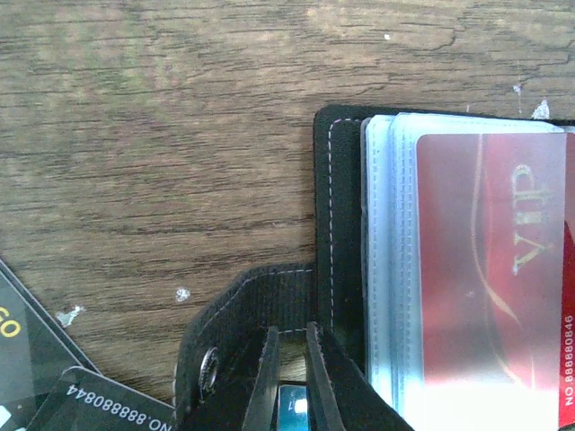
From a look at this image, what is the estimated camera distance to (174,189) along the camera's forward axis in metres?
0.090

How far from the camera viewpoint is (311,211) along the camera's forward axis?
9.8cm

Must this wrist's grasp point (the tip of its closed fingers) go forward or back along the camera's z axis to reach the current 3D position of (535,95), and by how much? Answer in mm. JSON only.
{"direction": "forward", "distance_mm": 20}

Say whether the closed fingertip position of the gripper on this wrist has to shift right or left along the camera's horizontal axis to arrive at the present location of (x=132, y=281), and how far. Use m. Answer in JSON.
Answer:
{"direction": "left", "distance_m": 0.041}

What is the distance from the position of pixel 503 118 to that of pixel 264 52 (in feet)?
0.258

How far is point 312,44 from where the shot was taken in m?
0.096

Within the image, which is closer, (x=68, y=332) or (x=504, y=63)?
(x=68, y=332)

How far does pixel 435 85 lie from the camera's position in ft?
0.347

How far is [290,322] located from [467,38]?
0.101 metres

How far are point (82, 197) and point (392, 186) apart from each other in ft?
0.248

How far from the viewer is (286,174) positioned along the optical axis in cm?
9.6

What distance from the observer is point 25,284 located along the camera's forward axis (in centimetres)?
8.3

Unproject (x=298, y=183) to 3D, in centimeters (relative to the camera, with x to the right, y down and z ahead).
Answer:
(0.2, -1.0, 9.7)

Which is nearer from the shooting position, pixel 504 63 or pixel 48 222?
pixel 48 222

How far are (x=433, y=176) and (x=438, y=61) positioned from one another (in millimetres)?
43

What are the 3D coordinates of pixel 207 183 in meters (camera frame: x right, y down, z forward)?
(-0.022, -0.009, 0.091)

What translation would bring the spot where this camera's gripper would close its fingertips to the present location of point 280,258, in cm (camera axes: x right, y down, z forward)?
(-0.3, -2.4, 0.2)

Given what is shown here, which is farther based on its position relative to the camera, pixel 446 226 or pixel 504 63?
pixel 504 63

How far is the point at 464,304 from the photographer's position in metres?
0.090

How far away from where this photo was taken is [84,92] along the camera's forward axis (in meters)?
0.083

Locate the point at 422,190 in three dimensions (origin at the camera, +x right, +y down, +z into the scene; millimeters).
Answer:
(32, -7, 85)

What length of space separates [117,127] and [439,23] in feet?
0.317

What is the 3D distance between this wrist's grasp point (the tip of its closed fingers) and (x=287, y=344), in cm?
0.3

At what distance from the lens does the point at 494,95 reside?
11.1 centimetres

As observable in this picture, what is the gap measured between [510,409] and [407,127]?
8.4 centimetres
